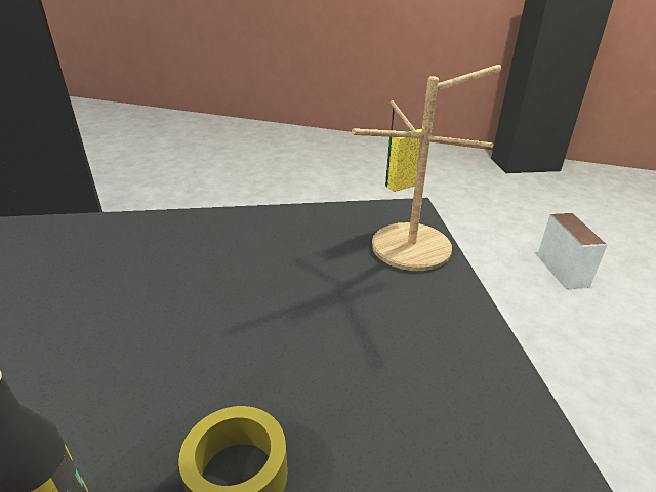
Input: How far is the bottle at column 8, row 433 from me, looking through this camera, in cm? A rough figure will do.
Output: About 36cm
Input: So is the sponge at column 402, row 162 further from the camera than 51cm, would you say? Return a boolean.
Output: True
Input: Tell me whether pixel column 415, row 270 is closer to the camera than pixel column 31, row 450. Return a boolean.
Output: False
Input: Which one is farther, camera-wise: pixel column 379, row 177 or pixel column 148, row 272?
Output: Pixel column 379, row 177
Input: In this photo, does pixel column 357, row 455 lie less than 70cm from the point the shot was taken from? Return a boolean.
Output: True
